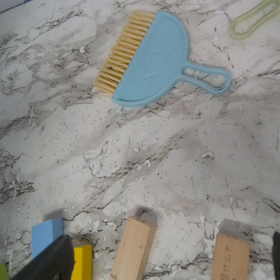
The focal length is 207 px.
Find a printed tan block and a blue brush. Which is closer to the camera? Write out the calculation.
Printed tan block: at (228, 274), depth ≈ 15.3 cm
Blue brush: at (150, 61), depth ≈ 24.3 cm
Depths: 15.3 < 24.3
Closer to the camera: printed tan block
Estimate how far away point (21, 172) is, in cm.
26.6
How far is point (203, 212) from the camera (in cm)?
18.3
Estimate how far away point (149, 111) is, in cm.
23.0
